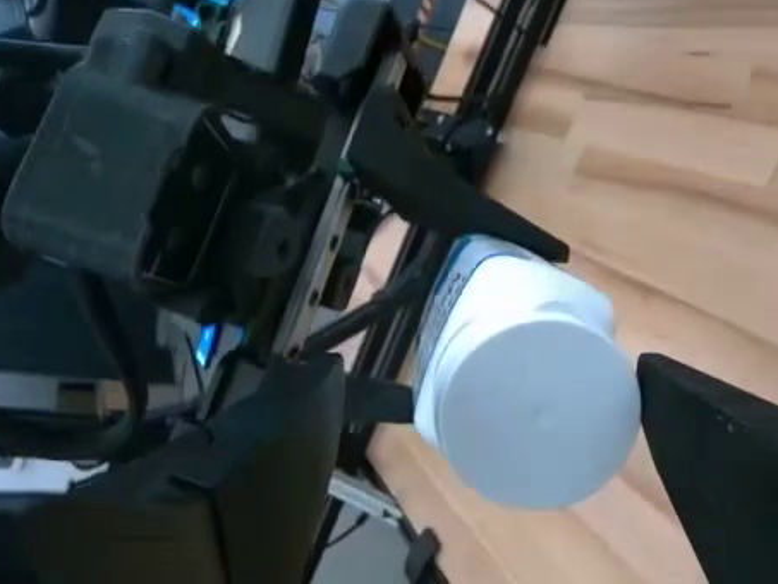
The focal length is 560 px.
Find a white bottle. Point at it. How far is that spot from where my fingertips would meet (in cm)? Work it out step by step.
Where the fingertips would meet: at (498, 373), depth ≈ 10.9 cm
White bottle: at (526, 387), depth ≈ 10.8 cm
Forward = object depth − fingertip depth = 10.8 − 10.9 = -0.1 cm
Right of the fingertips ≈ 0.5 cm
Down from the fingertips ≈ 0.3 cm
Straight-line distance = √(forward² + right² + down²) = √((-0.1)² + 0.5² + 0.3²) = 0.6 cm
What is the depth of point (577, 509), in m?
0.439
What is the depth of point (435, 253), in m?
0.645
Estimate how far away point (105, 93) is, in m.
0.132
